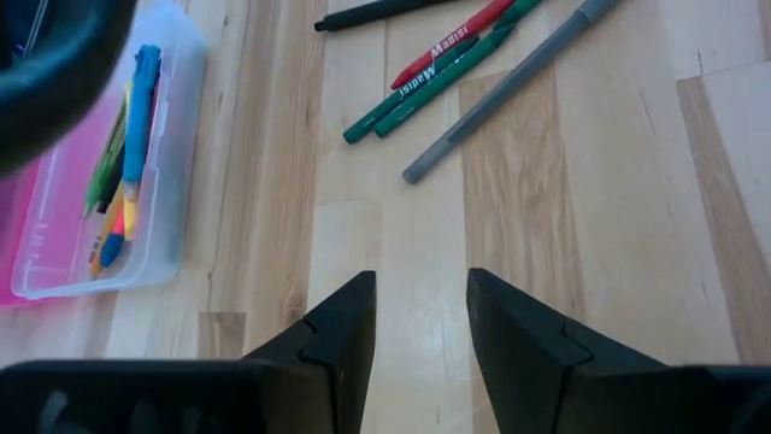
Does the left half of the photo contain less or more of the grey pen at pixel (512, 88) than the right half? Less.
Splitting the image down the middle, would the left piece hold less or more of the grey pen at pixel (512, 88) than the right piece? Less.
